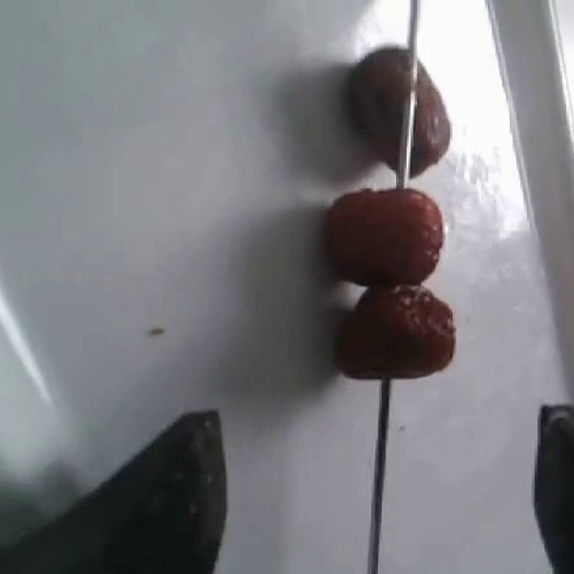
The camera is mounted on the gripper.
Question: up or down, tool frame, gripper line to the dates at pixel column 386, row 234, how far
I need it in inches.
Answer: up by 1.2

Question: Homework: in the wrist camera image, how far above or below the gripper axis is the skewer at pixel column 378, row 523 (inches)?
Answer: down by 2.0

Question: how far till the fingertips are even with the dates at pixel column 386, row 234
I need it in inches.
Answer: 1.6

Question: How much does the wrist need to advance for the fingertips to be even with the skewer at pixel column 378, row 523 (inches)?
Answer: 1.7

